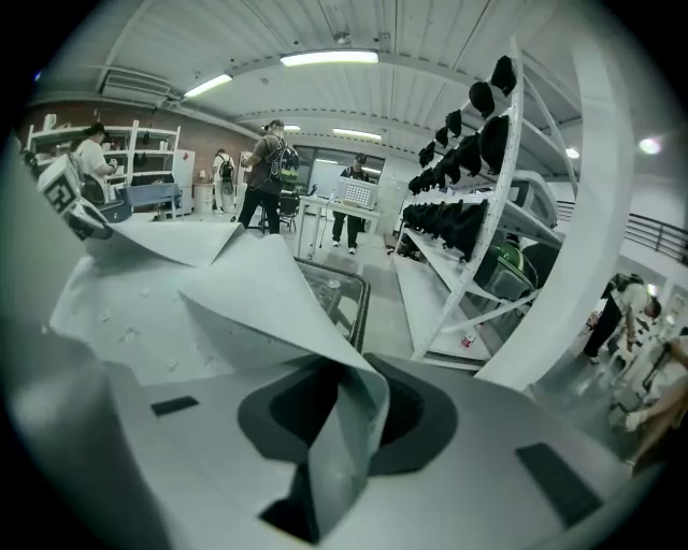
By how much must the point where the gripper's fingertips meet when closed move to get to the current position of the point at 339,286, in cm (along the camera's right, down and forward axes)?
(-1.6, -2.7, 22.0)

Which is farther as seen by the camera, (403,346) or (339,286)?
(403,346)

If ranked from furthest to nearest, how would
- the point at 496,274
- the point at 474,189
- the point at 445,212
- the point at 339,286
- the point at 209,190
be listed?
the point at 209,190, the point at 474,189, the point at 445,212, the point at 496,274, the point at 339,286

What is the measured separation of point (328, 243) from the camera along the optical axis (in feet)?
9.445

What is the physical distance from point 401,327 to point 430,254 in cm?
64.3

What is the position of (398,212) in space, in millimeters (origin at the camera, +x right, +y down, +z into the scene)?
(1544, -1989, 4922)

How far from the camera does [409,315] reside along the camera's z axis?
1201 millimetres

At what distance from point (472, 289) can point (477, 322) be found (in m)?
0.193

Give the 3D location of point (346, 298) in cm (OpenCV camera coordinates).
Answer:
(-0.7, 4.5, 29.9)

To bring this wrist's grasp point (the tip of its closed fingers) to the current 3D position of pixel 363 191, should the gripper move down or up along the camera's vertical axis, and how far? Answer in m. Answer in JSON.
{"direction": "up", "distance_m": 0.879}

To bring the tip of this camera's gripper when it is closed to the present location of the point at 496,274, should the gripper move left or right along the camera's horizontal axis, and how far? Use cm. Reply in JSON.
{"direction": "right", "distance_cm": 69.9}

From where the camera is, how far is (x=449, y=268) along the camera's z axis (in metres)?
0.870

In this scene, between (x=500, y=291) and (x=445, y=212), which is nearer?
(x=500, y=291)

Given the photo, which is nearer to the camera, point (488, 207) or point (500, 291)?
point (488, 207)

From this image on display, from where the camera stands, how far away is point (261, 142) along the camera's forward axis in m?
1.348

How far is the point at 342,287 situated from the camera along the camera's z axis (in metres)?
0.327

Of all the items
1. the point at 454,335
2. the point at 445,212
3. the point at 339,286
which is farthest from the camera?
the point at 454,335

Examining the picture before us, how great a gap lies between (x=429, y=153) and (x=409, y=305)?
1810 mm

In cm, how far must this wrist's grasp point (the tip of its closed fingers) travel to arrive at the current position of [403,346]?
117.0

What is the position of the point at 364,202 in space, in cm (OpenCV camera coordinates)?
(14.8, -72.5, 156.2)

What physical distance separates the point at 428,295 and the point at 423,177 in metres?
1.295

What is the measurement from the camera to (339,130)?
3218 mm

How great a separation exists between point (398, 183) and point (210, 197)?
5.437m

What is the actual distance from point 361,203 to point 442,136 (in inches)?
40.61

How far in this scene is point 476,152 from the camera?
58.7cm

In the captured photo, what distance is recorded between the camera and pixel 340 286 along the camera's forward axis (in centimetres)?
32.8

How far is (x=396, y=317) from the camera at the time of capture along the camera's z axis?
139.3cm
